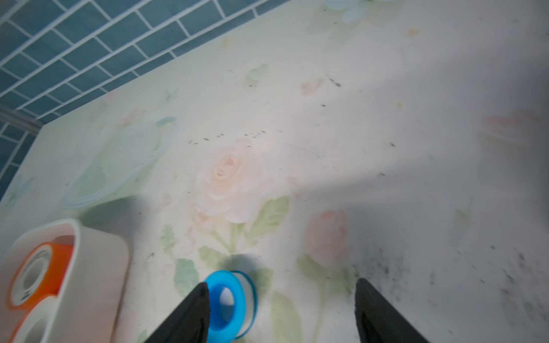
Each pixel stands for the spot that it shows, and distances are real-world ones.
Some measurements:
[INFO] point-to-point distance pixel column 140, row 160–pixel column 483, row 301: 44.8 cm.
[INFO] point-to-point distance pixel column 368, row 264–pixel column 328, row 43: 27.9 cm.
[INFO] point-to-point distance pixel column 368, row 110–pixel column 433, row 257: 14.8 cm.
